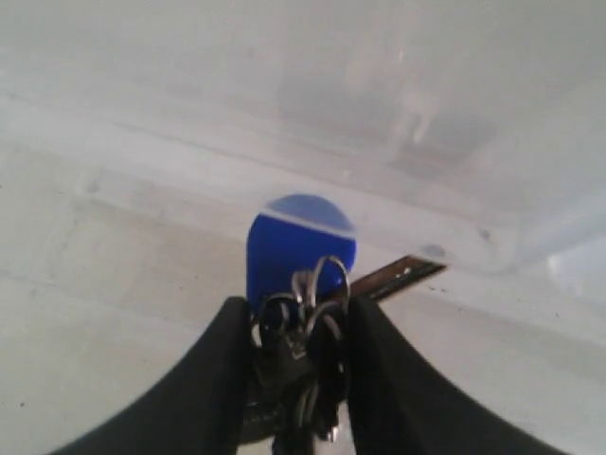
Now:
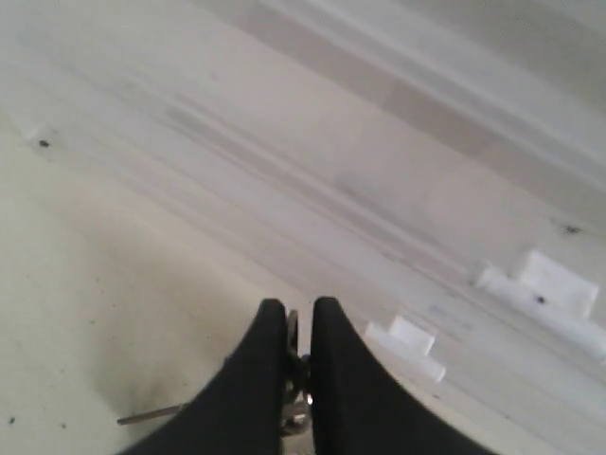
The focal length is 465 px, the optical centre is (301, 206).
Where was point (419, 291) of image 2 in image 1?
[419, 241]
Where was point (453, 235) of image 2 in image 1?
[440, 178]
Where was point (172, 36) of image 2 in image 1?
[130, 64]
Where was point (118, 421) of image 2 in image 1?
hidden
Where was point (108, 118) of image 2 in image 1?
[98, 164]
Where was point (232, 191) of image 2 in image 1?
[226, 198]
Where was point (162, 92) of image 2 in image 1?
[137, 123]
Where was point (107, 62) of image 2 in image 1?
[80, 109]
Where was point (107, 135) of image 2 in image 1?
[102, 179]
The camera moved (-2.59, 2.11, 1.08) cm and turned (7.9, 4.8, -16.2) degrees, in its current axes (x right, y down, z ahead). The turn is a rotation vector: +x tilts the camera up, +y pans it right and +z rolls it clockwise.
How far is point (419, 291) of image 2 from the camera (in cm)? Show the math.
Same point in image 1: (419, 241)
Lens distortion: small
Without the rotation = (419, 241) rotated by (-7.9, -4.8, 16.2) degrees = (358, 331)
Parallax in x = 358 - 419 = -61 px
Pixels from centre = 358 - 301 = 57 px
Depth = (focal length * move right - pixels from centre * move ahead) / parallax = (465 * (-2.59) - 57 * 1.08) / (-61) = (-1204.35 - 61.56) / (-61) = -1265.91 / (-61) = 20.8 cm
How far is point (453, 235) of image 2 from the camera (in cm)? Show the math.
Same point in image 1: (440, 178)
Lens distortion: small
Without the rotation = (440, 178) rotated by (-7.9, -4.8, 16.2) degrees = (393, 275)
Parallax in x = 393 - 453 = -60 px
Pixels from centre = 393 - 301 = 92 px
Depth = (focal length * move right - pixels from centre * move ahead) / parallax = (465 * (-2.59) - 92 * 1.08) / (-60) = (-1204.35 - 99.36) / (-60) = -1303.71 / (-60) = 21.7 cm
